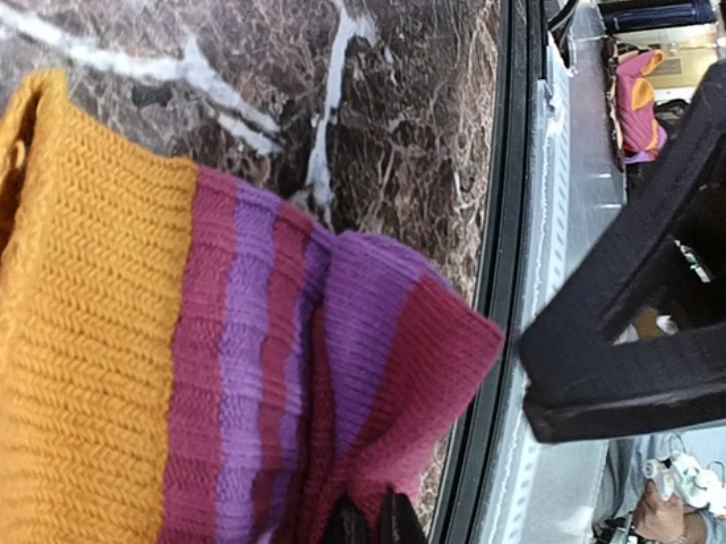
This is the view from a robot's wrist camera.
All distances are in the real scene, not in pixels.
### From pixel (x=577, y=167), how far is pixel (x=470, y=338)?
Just about 30.0 cm.

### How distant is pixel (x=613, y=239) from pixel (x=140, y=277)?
About 8.3 cm.

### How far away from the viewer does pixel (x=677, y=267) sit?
7.4 cm or so.

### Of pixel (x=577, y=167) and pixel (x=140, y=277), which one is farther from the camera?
Pixel (x=577, y=167) is further.

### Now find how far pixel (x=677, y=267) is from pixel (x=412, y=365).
About 5.7 cm apart.

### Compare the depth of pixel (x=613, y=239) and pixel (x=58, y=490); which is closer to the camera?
Pixel (x=58, y=490).

